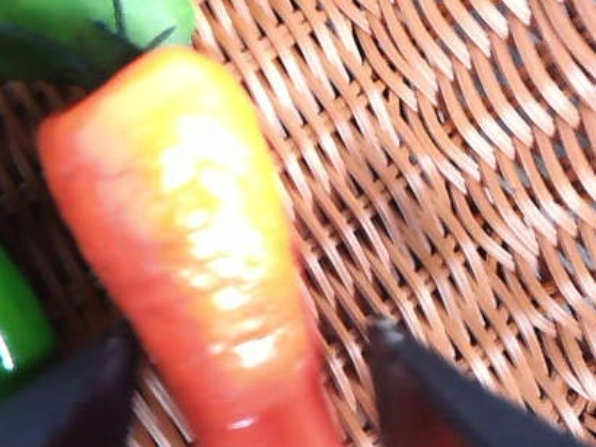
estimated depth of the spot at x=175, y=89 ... 5 inches.
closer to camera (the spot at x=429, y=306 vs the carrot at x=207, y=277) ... The carrot at x=207, y=277.
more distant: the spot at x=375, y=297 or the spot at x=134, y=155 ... The spot at x=375, y=297.
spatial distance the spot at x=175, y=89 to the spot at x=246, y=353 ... 2 inches.
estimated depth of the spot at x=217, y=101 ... 5 inches.
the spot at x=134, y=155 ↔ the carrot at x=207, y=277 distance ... 1 inch.
